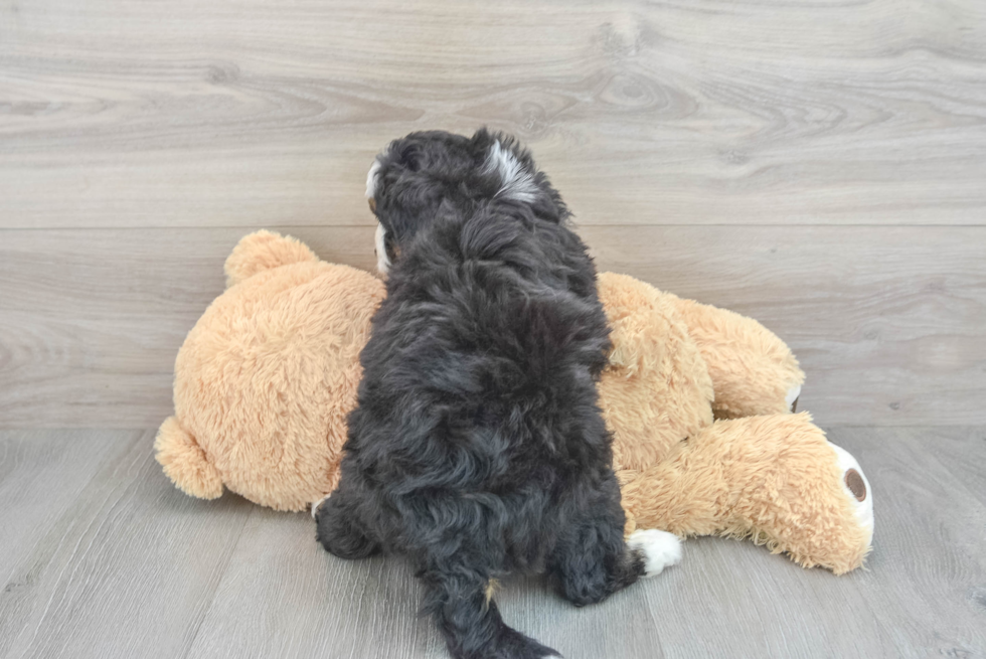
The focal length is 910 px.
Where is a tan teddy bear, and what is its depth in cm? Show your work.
Location: (648, 407)
Edge pixels: (175, 362), (859, 468)
Size in the image = √((859 - 175)² + (468 - 362)²) = 692 px
Real size ≈ 58.0 cm
Distance = focal length × real size / size in the image = 910 × 58.0 / 692 = 76.3 cm
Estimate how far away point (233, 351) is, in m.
0.767
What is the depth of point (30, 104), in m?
0.832
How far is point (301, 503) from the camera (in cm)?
79.4
